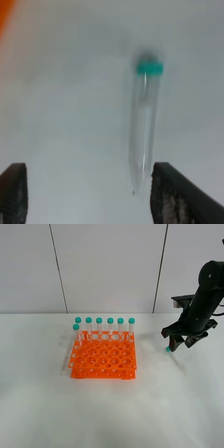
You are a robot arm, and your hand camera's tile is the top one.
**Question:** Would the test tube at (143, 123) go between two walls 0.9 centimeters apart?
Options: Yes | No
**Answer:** No

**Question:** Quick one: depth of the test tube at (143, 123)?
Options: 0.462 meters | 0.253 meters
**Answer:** 0.253 meters

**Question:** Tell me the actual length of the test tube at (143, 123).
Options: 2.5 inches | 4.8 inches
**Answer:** 4.8 inches

